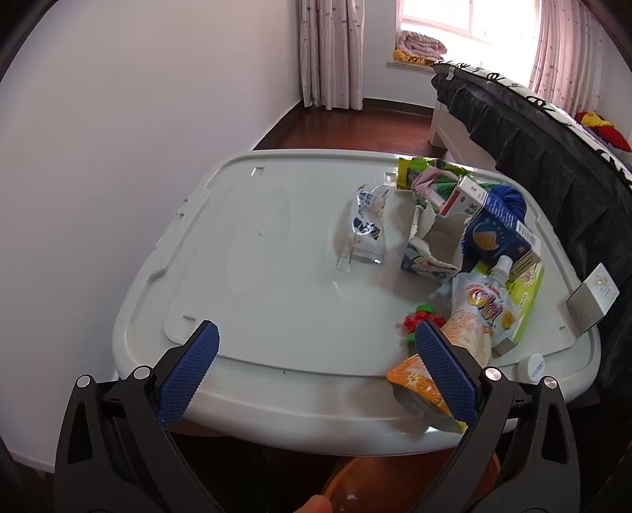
am i right that point x=149, y=195 is further from camera than point x=235, y=96
Answer: Nope.
Check: point x=457, y=414 nearer than 0.03 metres to camera?
Answer: Nope.
Could you estimate how far point x=158, y=153 is from the camera? [meters]
Answer: 0.509 metres.
How far is point x=449, y=434 beyond point x=442, y=367 as seen from the camera? [meters]
Answer: Estimated 0.058 metres.
Estimate, in the real 3D scene, the distance from point x=457, y=414 to point x=149, y=195. [meters]
Answer: Close to 0.701 metres.
Estimate how far from the lens point x=480, y=120 is. [meters]
Answer: About 0.569 metres from the camera.
